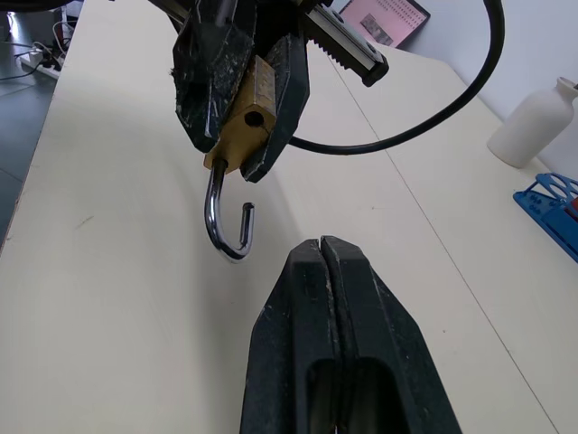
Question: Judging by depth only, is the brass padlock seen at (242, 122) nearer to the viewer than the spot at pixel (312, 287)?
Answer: No.

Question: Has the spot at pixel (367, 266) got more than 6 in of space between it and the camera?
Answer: No.

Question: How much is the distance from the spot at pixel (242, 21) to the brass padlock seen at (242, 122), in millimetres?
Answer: 27 mm.

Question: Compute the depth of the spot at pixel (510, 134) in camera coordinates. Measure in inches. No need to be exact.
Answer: 24 in.

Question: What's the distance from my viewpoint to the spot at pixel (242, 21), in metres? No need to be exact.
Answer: 0.09 m.

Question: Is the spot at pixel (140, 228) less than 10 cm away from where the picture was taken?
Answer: No.

